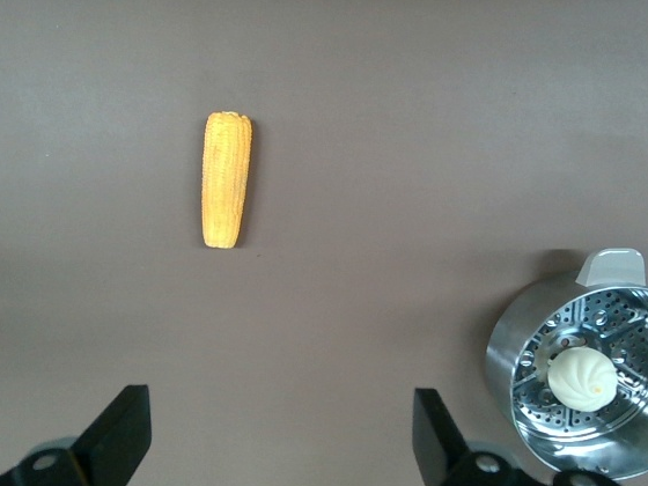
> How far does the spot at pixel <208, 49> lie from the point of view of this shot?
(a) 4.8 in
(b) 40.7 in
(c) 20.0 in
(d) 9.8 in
c
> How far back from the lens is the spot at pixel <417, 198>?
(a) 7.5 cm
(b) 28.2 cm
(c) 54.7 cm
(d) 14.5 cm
c
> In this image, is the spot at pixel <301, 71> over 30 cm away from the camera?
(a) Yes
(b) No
a
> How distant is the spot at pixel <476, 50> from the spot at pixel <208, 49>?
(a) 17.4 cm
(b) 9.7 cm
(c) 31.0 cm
c
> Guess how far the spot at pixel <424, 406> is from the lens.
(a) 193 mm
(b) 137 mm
b
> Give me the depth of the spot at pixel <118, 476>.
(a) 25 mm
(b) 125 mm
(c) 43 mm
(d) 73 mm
b
